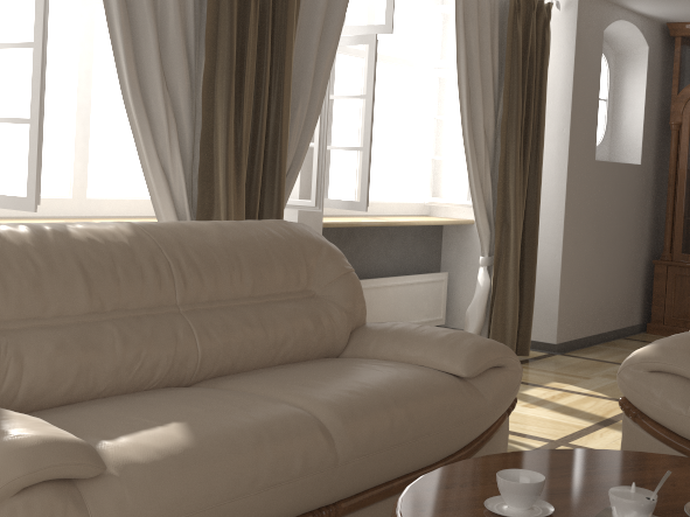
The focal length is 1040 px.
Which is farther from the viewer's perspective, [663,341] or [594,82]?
[594,82]

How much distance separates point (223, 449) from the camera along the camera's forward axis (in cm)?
245

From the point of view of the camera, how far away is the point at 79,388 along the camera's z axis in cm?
273

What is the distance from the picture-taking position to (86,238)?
2965 millimetres

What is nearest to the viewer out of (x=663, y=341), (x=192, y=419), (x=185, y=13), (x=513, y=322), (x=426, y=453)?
(x=192, y=419)

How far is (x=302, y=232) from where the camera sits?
12.1 ft

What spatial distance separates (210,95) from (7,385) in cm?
183

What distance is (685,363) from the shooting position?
346 cm

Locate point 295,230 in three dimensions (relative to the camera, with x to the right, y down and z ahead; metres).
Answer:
(-0.17, -0.10, 3.69)

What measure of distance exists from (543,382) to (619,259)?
194 cm

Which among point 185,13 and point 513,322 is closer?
point 185,13

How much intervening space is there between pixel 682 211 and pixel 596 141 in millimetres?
1155

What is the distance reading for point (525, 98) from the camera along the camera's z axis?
243 inches

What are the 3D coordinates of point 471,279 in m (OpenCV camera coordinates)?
(0.84, 0.14, 6.88)

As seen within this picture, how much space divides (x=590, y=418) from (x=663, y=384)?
53.3 inches

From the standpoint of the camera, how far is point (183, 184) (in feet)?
13.4

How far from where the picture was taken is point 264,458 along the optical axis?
2530 millimetres

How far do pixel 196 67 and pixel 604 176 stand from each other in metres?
3.60

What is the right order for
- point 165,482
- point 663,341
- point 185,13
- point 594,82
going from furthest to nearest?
1. point 594,82
2. point 185,13
3. point 663,341
4. point 165,482

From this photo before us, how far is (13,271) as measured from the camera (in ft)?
8.86

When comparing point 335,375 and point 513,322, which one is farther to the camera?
point 513,322

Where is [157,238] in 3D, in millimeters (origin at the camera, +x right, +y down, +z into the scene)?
(-561, -61, 3159)

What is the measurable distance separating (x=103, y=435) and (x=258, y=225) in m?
1.35
